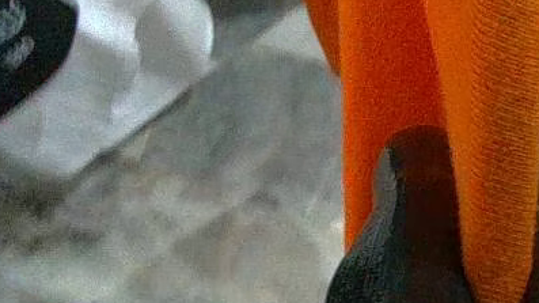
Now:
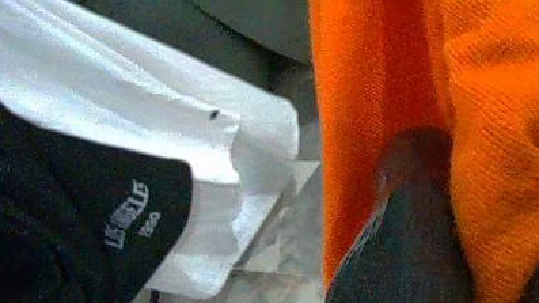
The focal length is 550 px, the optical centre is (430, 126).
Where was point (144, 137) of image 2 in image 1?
out of view
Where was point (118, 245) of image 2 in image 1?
out of view
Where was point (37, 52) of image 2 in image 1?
out of view
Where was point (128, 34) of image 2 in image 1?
out of view
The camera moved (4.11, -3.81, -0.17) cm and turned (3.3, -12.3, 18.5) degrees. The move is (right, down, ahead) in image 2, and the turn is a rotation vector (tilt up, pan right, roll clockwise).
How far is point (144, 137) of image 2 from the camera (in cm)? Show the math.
Match in image 1: out of view, so can't triangulate
Estimated depth ≈ 81.1 cm
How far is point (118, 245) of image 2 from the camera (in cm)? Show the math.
Match in image 1: out of view, so can't triangulate
Estimated depth ≈ 72.9 cm
